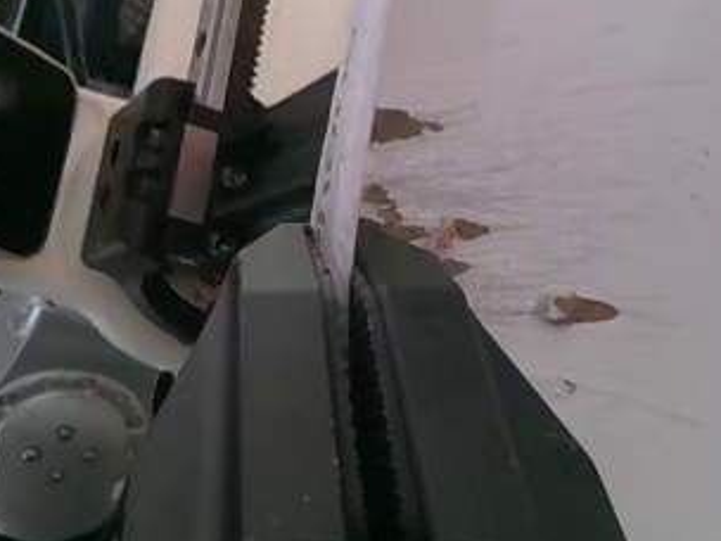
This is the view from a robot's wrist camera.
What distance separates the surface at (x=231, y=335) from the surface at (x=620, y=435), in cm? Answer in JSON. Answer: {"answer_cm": 7.3}
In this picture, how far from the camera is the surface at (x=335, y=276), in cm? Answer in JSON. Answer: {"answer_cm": 8.3}
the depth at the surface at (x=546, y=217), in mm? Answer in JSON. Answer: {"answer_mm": 122}
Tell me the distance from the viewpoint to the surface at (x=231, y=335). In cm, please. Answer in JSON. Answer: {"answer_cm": 7.1}
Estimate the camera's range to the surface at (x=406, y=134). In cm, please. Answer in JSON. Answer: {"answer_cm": 13.7}
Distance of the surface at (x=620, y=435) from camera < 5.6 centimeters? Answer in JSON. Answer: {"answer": false}
